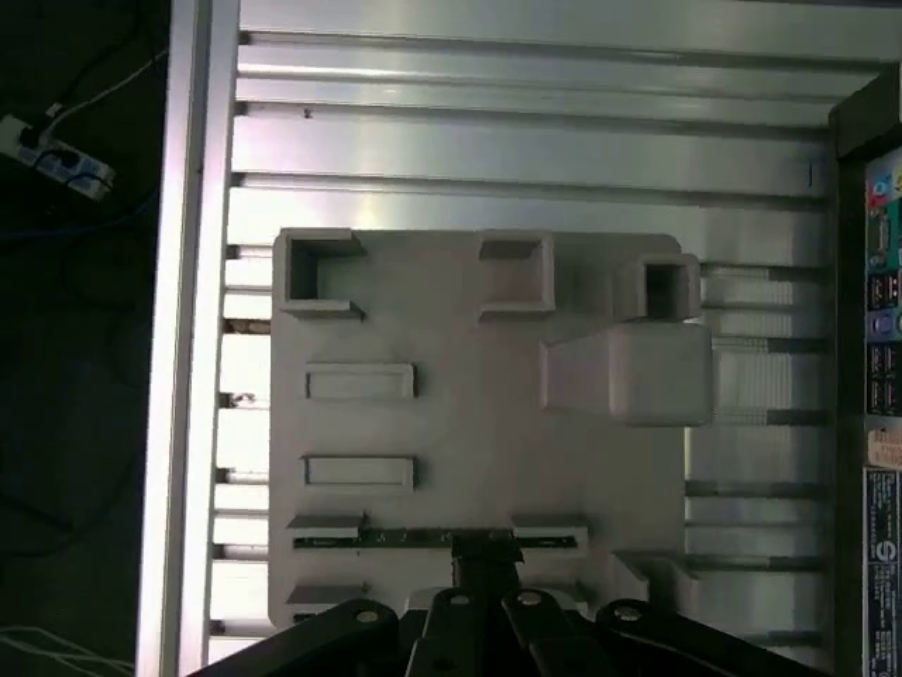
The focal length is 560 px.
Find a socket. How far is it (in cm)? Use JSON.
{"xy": [51, 168], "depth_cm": 111.0}
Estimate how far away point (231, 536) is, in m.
0.29
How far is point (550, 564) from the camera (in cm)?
28.8
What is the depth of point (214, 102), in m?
0.30
